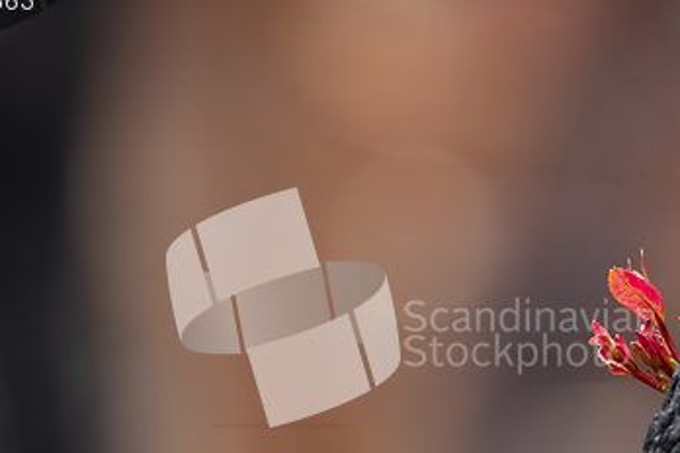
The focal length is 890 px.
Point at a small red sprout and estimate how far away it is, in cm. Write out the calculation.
Pixel: (647, 338)
Edge pixels: (630, 262), (649, 385)
Apparent size = √((649 - 630)² + (385 - 262)²) = 124 px
Actual size ≈ 5.5 cm
Distance = focal length × actual size / apparent size = 890 × 5.5 / 124 = 39.5 cm
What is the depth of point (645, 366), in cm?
40.1
